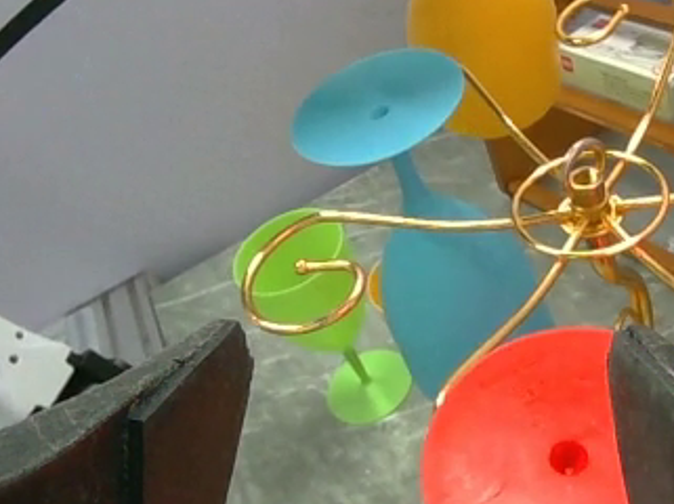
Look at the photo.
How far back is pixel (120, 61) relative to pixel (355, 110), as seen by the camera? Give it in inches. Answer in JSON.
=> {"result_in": 17.6}
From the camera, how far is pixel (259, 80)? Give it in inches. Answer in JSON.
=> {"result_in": 33.5}
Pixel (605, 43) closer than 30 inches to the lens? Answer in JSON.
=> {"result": true}
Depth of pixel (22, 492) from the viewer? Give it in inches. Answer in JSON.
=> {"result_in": 3.1}
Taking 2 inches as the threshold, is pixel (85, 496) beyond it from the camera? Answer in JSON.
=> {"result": true}
